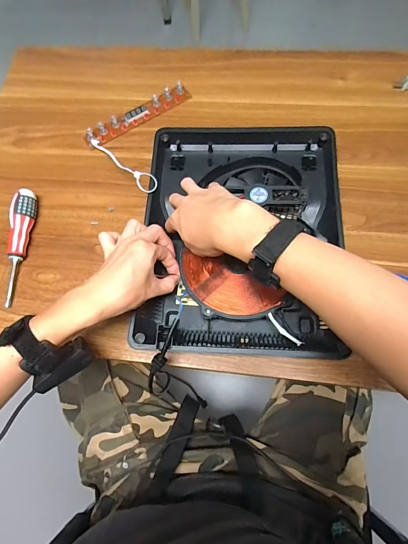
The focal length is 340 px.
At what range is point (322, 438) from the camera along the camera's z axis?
550 millimetres

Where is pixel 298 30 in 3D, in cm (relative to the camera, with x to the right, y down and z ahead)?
(51.7, -132.4, 183.7)

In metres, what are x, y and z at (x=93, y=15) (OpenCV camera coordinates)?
(-0.592, -1.373, 1.797)

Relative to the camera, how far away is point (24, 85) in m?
0.658

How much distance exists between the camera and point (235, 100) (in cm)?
61.9

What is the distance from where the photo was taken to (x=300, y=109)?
606 mm

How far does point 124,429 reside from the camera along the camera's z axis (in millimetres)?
573

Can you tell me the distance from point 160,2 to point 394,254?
196.1 centimetres

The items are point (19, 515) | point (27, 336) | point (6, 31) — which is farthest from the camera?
point (6, 31)

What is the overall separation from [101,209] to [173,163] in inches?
5.50

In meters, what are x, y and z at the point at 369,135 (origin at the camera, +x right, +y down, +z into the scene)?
(0.282, -0.233, 0.572)

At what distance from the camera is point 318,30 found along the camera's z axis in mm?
1828

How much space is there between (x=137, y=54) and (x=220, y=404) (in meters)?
1.034

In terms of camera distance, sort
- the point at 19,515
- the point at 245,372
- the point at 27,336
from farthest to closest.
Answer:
the point at 19,515, the point at 245,372, the point at 27,336

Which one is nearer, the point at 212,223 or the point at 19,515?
the point at 212,223

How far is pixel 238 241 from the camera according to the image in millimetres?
323

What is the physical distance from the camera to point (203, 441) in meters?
0.564

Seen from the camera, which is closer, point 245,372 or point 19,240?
point 245,372

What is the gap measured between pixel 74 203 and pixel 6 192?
125 millimetres

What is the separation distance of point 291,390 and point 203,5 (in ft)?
7.024

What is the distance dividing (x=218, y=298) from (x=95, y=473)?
0.393 m

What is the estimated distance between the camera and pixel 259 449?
1.825 feet
